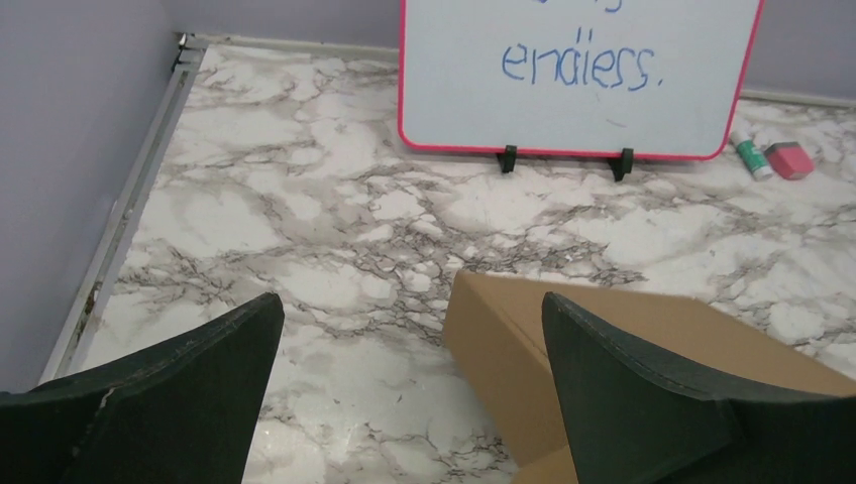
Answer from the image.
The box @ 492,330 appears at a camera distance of 29 cm.
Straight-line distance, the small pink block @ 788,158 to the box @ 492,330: 57 cm.
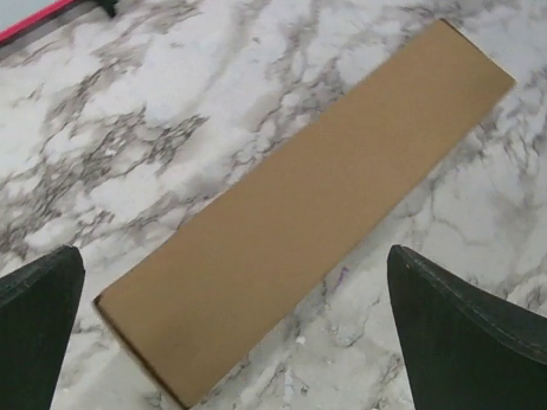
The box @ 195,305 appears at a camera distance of 22 cm.
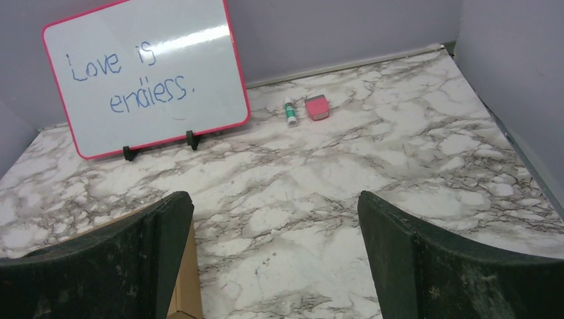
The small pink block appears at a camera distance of 58 cm.
